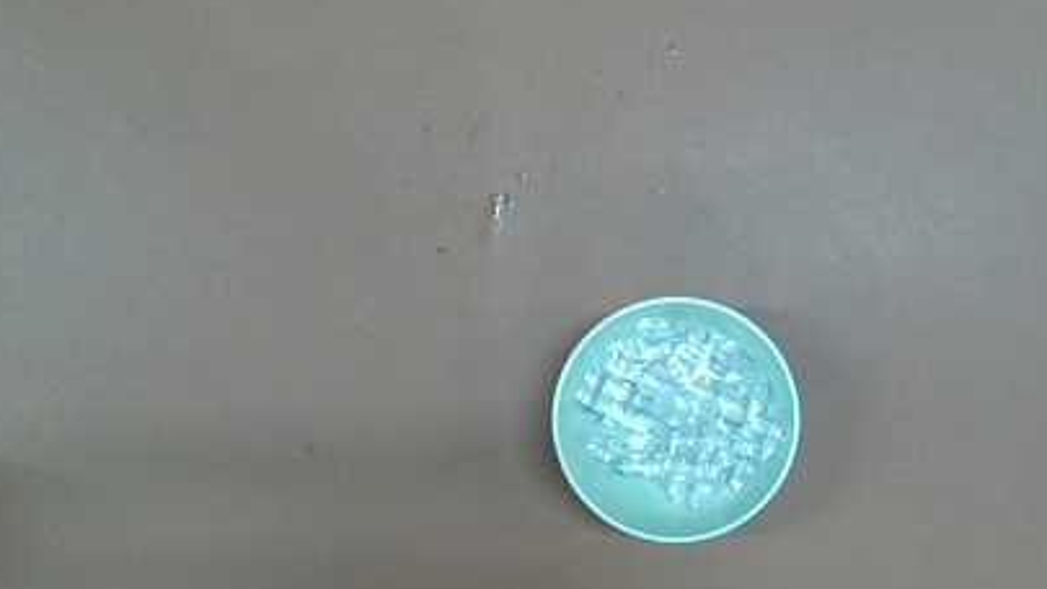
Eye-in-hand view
Prompt: Set the gripper width for the green bowl: how wide is it in centimetres?
Response: 13.5 cm

Prompt: How far off is the green bowl from whoever took this picture in centimetres?
Response: 57.3 cm

